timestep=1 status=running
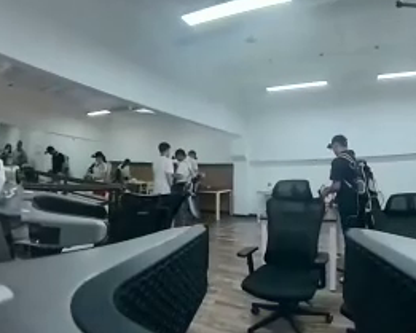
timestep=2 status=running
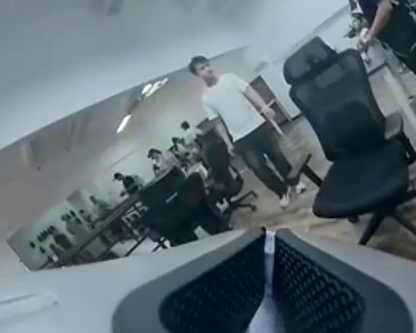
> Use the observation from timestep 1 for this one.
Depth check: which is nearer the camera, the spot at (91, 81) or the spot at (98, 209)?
spot at (98, 209)
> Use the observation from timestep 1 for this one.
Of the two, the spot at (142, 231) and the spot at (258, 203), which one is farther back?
spot at (258, 203)
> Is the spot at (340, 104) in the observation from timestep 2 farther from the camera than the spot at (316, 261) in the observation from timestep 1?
No
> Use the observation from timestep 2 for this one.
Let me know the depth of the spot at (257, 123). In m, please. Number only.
2.30
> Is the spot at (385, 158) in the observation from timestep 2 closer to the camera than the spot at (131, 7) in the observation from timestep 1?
Yes
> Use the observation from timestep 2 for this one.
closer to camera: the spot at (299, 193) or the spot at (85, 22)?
spot at (299, 193)
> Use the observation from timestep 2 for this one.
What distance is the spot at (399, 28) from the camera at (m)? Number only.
1.16
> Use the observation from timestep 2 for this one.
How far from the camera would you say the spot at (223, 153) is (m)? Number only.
2.78
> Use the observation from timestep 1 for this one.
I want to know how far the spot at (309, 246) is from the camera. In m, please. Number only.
1.78
